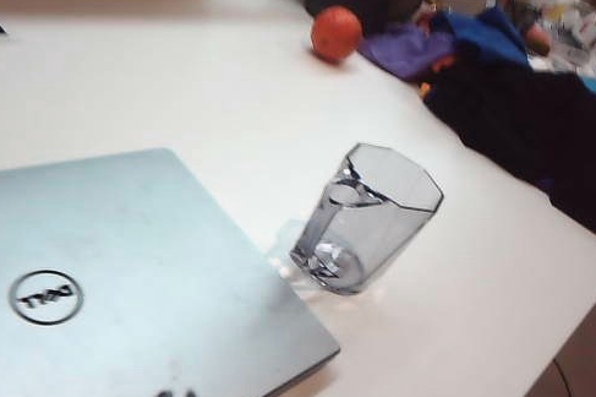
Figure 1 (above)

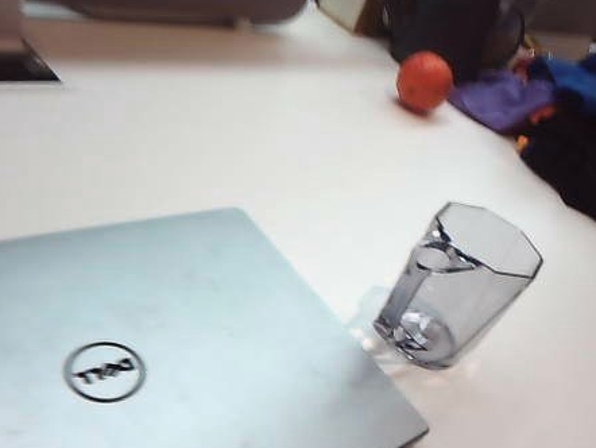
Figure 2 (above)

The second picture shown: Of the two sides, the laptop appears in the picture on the left.
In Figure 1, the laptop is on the left.
